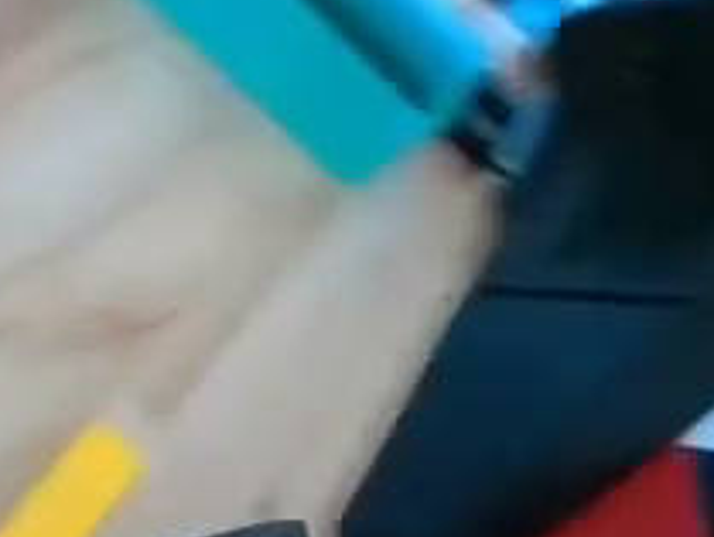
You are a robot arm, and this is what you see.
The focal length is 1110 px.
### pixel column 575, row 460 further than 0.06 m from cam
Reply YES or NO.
YES

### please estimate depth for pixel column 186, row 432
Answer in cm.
44.8 cm

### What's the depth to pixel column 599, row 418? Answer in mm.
98 mm

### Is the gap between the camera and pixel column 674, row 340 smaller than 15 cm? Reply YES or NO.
YES

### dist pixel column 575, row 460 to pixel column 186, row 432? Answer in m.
0.365 m

